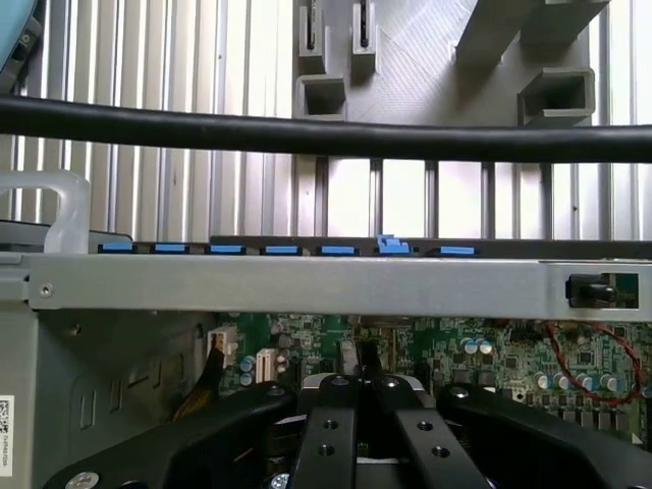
Which is the closer of the two, the motherboard at (489, 357) or the case wall at (306, 283)? Tell me briefly.
That's the case wall.
Point (467, 281) is it farther from camera than point (164, 435)? True or false?
True.
How far does the camera sit from point (411, 264)? Tell me briefly.
Depth: 11.6 cm.
From the camera's viewpoint, is point (250, 163) closer in than point (618, 281)? True or false?
False.
Give me the direct distance from the motherboard at (489, 357) to the case wall at (306, 283). Tell me briefly.
It comes to 18.9 cm.
